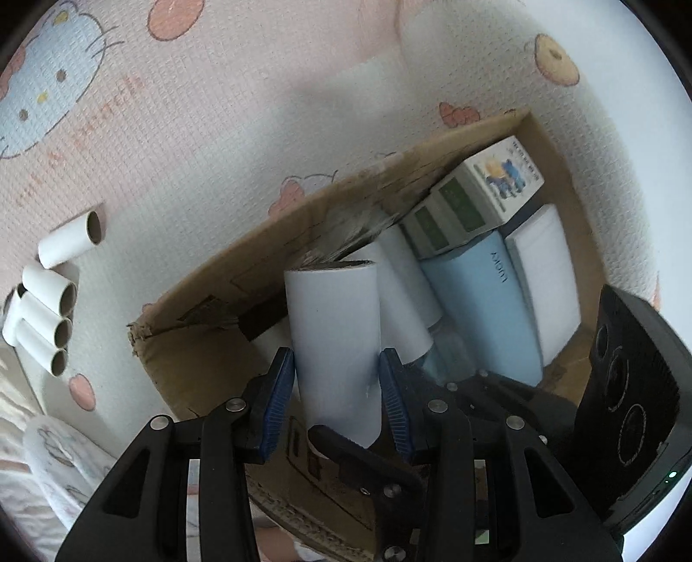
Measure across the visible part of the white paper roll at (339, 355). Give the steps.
Real size ≈ 3.8 cm
Edges: (295, 359), (379, 352)
Apparent size = √((379 − 295)² + (359 − 352)²) = 84 px
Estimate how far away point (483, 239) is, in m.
0.181
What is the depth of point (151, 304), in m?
0.247
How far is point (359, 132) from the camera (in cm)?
30.3
